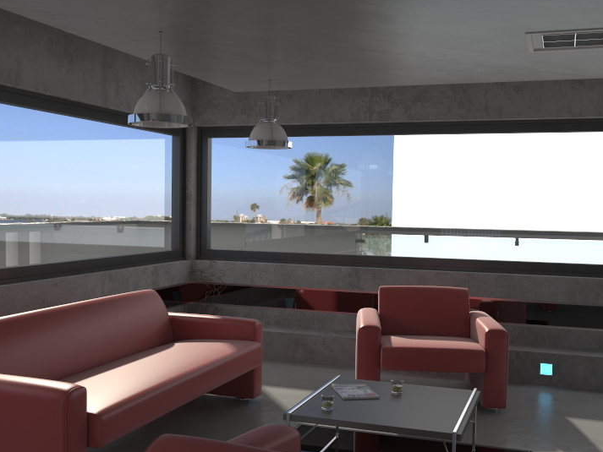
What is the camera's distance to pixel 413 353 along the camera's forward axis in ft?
19.0

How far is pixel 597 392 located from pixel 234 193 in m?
4.23

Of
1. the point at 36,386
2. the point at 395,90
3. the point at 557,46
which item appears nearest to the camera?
the point at 36,386

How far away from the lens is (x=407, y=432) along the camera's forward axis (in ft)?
13.1

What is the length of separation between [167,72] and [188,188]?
153 inches

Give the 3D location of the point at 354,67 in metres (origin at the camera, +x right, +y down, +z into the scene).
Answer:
(0.40, -1.19, 5.65)

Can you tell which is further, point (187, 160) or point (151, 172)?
point (187, 160)

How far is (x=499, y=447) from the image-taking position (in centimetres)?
500

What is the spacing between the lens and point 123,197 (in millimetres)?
7317

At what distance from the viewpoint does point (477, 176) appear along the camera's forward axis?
296 inches

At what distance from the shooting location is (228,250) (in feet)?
27.5

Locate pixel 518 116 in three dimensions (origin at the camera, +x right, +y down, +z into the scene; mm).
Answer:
(2071, -1046, 7206)

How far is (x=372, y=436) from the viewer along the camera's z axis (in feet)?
17.1

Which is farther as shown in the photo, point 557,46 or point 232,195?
point 232,195

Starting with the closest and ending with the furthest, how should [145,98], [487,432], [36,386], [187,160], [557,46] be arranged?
[36,386] < [145,98] < [557,46] < [487,432] < [187,160]

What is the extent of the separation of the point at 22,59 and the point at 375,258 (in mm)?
3926

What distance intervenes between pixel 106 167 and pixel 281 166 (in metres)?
1.98

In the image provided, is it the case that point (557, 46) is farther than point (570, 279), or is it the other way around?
point (570, 279)

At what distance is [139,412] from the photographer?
4177mm

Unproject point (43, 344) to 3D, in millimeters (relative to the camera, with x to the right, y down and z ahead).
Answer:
(-1624, 745, 4683)

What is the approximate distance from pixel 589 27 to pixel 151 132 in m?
4.73

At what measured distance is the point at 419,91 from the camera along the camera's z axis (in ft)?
24.6

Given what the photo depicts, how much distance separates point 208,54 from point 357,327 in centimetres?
245
